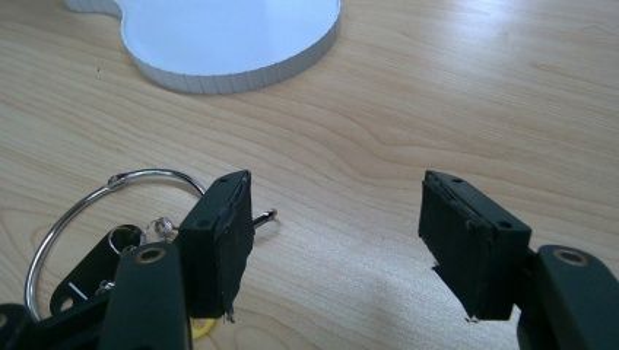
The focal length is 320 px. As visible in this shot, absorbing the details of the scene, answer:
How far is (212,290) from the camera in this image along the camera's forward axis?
0.232 feet

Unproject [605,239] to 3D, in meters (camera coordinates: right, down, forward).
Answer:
(0.139, 0.030, 0.147)

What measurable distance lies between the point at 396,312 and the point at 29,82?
0.28m

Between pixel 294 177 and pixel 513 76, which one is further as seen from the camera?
pixel 513 76

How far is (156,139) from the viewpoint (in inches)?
7.51

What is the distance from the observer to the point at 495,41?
0.23 m

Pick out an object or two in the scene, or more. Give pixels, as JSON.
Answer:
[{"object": "ring", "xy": [94, 219]}]

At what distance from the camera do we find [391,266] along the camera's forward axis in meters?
0.14

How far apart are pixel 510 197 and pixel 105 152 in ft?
0.74

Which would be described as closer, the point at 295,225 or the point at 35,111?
the point at 295,225

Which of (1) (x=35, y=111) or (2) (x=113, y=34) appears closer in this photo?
(1) (x=35, y=111)

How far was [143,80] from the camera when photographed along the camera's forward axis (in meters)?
0.22

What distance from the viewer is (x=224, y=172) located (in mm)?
176

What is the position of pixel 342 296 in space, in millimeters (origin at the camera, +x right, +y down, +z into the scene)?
(15, 53, 138)

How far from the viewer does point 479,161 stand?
174mm

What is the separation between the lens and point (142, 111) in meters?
0.20

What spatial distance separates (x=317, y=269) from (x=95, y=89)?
19.7cm

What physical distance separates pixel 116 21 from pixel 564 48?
349 millimetres
